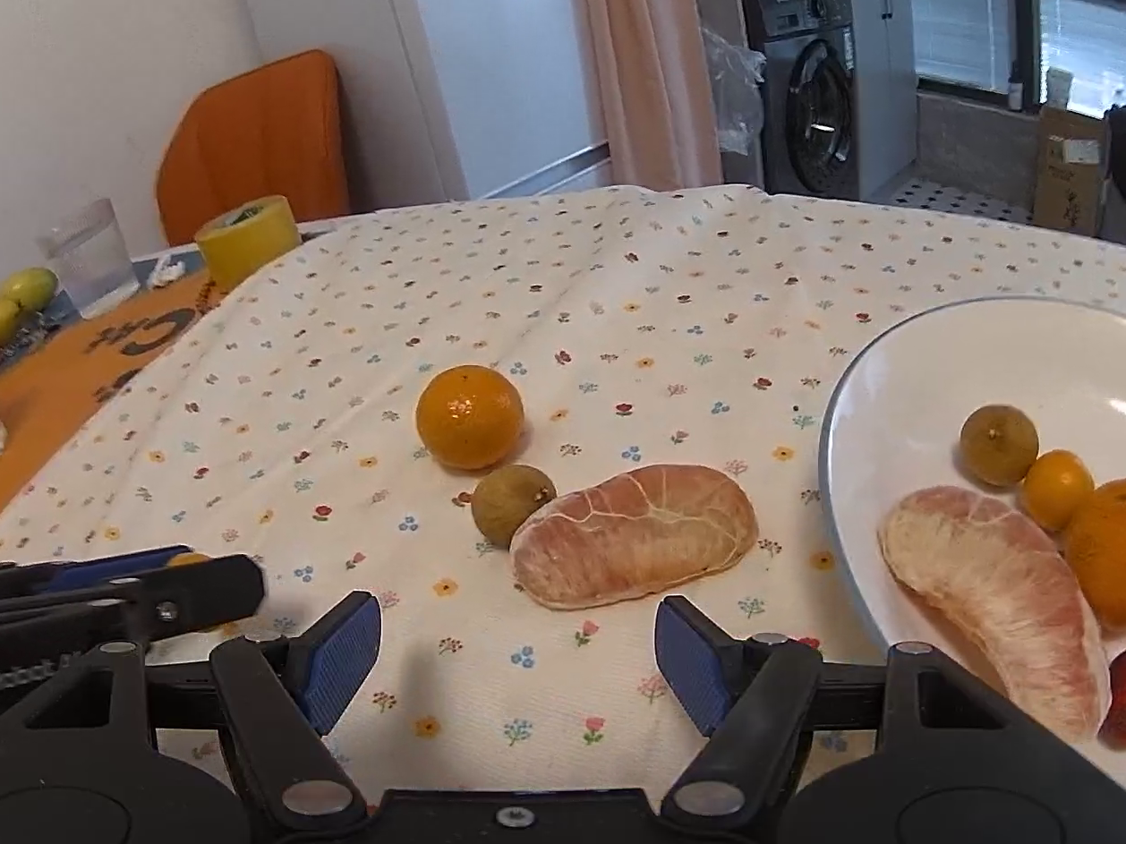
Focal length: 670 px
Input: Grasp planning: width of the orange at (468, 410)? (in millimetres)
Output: About 39 millimetres
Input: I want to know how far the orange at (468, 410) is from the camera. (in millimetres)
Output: About 234 millimetres
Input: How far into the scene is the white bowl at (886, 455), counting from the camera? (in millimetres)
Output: About 177 millimetres
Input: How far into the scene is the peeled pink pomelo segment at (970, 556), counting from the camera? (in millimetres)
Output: About 140 millimetres
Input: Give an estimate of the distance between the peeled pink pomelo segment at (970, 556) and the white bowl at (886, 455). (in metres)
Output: About 0.045 metres
